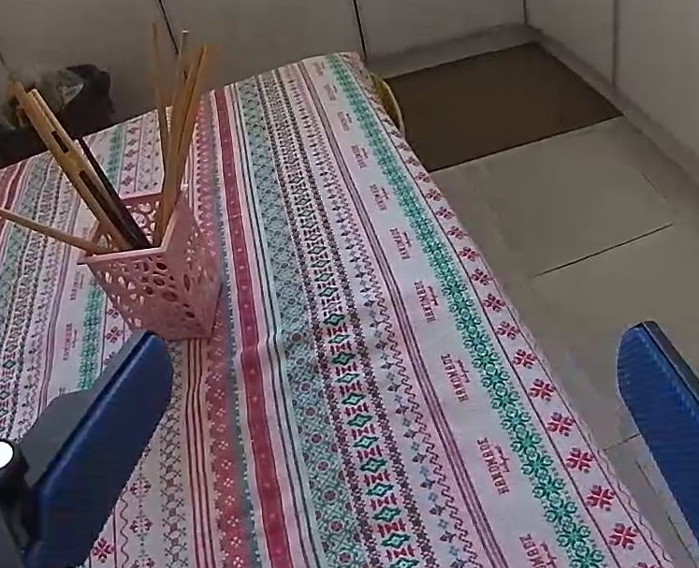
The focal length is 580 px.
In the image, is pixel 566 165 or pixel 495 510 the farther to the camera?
pixel 566 165

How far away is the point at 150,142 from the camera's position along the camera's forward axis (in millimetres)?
679

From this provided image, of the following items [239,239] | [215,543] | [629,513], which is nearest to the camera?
[629,513]

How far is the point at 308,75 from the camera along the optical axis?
71.7 cm

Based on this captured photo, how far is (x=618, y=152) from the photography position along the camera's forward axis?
957 millimetres

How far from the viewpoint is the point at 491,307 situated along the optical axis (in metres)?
0.416

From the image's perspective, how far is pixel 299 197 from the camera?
1.816ft

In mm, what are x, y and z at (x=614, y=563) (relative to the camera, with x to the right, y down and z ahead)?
(138, 161, 267)

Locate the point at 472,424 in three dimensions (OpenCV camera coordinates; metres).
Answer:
(0.075, 0.091, 0.354)

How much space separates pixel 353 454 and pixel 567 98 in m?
1.001

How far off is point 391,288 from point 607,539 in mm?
244

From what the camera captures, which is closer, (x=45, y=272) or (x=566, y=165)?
(x=45, y=272)

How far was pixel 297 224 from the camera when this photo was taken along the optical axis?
1.732 feet

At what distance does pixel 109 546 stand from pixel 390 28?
1.154 m

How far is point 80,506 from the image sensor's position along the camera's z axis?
8.2cm

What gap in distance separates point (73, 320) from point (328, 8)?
0.907 meters

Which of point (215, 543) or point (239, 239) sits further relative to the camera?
point (239, 239)

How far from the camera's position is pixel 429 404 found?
37.1 centimetres

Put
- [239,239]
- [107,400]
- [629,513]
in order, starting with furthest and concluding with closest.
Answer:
[239,239] → [629,513] → [107,400]

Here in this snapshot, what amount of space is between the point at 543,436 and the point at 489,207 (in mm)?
661

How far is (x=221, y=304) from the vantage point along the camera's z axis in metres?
0.479

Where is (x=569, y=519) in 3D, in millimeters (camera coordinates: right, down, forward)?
(120, 139, 294)

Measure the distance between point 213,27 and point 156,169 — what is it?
0.624 meters
